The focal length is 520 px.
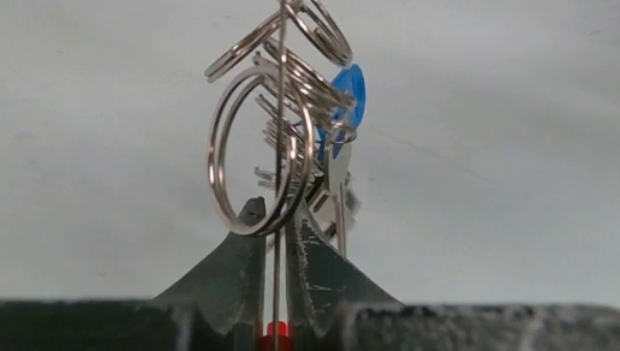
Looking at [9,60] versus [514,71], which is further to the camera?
[9,60]

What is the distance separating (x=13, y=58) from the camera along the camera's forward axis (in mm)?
440

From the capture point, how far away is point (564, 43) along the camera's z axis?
0.376 m

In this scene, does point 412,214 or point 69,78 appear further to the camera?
point 69,78

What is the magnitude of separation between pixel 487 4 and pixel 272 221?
13.61 inches

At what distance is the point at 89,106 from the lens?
0.403 m

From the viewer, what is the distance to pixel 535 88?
0.361 meters

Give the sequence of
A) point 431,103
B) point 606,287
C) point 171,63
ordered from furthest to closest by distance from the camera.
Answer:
1. point 171,63
2. point 431,103
3. point 606,287

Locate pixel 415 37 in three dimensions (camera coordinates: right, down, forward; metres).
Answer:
(0.080, -0.106, 0.395)

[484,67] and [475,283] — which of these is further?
[484,67]

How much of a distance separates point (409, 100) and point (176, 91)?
0.585ft

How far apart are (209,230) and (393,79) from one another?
17.0cm

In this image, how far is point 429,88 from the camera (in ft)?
1.218

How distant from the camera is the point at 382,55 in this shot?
1.281ft

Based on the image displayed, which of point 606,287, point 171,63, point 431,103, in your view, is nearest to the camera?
point 606,287

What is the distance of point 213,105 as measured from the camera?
38.8 centimetres

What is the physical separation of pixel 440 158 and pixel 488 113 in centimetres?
4.9

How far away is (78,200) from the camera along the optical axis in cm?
36.2

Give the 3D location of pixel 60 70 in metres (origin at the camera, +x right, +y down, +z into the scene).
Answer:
(-0.213, -0.090, 0.426)

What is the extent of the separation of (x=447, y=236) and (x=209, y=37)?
9.74 inches

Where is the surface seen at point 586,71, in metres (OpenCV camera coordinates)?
(0.192, -0.072, 0.363)

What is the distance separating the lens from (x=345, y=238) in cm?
31.8
